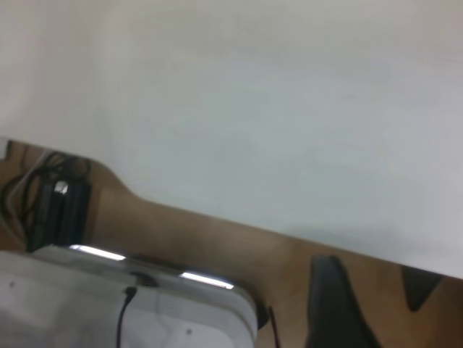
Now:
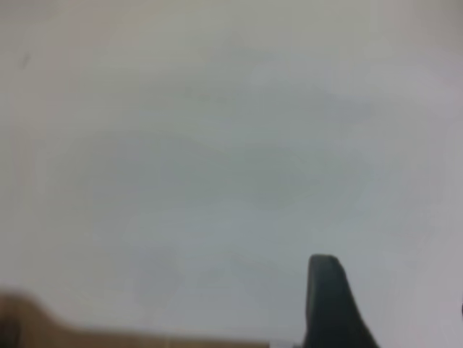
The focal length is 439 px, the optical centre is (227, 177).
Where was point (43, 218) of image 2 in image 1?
[115, 97]
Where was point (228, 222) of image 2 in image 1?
[309, 125]
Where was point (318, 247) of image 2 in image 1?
[405, 165]
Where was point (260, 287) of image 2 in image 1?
[333, 198]
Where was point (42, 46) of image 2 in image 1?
out of view
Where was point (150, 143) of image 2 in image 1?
[232, 22]
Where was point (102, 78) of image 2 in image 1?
out of view
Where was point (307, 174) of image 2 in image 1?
[410, 79]
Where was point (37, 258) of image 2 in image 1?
[109, 138]
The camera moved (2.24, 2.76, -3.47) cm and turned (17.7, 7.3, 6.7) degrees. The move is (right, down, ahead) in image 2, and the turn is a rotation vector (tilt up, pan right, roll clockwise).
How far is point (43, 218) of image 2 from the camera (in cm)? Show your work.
Same point in image 1: (115, 97)
Lens distortion: small
With the camera's turn undone = (115, 97) rotated by (-17.7, -7.3, -6.7) degrees = (52, 251)
Shift in y = 251 - 218 = 33 px
Pixels from centre = 251 - 177 = 74 px
Depth = (focal length * move down - pixels from centre * move ahead) / shift = (439 * 2.76 - 74 * (-3.47)) / 33 = (1211.64 - (-256.78)) / 33 = 1468.42 / 33 = 44.5 cm
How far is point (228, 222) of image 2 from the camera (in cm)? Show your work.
Same point in image 1: (309, 125)
Lens distortion: small
With the camera's turn undone = (309, 125) rotated by (-17.7, -7.3, -6.7) degrees = (254, 256)
Shift in y = 256 - 222 = 34 px
Pixels from centre = 256 - 177 = 79 px
Depth = (focal length * move down - pixels from centre * move ahead) / shift = (439 * 2.76 - 79 * (-3.47)) / 34 = (1211.64 - (-274.13)) / 34 = 1485.77 / 34 = 43.7 cm
